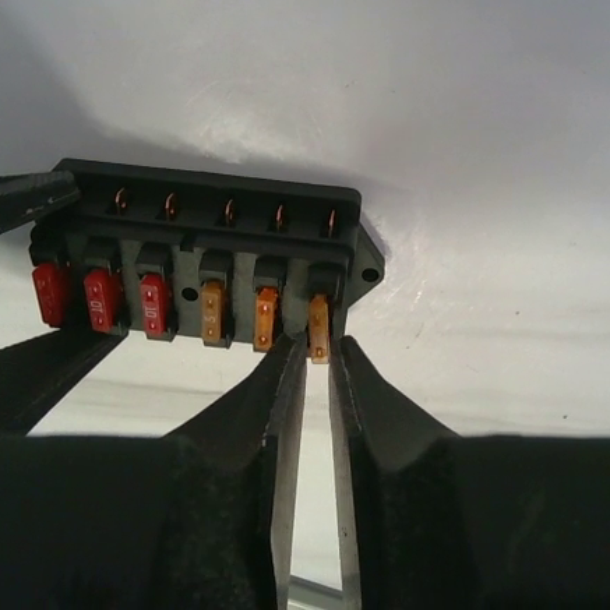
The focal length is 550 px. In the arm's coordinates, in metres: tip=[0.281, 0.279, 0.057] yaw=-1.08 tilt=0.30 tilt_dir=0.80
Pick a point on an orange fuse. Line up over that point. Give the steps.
Orange fuse: at (318, 325)
Spot straight below the gripper: (308, 333)
Gap right in the image ≈ 0.003 m
Gap up in the image ≈ 0.003 m
Image right, in the arm's axes = (cos(yaw), sin(yaw)) = (cos(-1.08), sin(-1.08)) = (0.471, -0.882)
Image up, in the arm's axes = (-sin(yaw), cos(yaw)) = (0.882, 0.471)
Move = gap right * image right + gap up * image up = 0.003 * (0.471, -0.882) + 0.003 * (0.882, 0.471) = (0.004, -0.001) m
Target = tip + move = (0.281, 0.279) + (0.004, -0.001) = (0.285, 0.278) m
Distance to move = sqrt(0.004^2 + (-0.001)^2) = 0.004 m
Lined up to begin with (within 0.02 m)? 0.004 < 0.02, so yes
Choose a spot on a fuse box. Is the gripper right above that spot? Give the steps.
Fuse box: at (204, 219)
Spot straight below the gripper: (308, 333)
Gap right in the image ≈ -0.031 m
Gap up in the image ≈ 0.025 m
Image right, in the arm's axes = (cos(yaw), sin(yaw)) = (cos(-1.08), sin(-1.08)) = (0.471, -0.882)
Image up, in the arm's axes = (-sin(yaw), cos(yaw)) = (0.882, 0.471)
Move = gap right * image right + gap up * image up = -0.031 * (0.471, -0.882) + 0.025 * (0.882, 0.471) = (0.007, 0.039) m
Target = tip + move = (0.281, 0.279) + (0.007, 0.039) = (0.288, 0.318) m
Distance to move = sqrt(0.007^2 + 0.039^2) = 0.040 m
Lined up (within 0.02 m)? 0.040 >= 0.02, so no
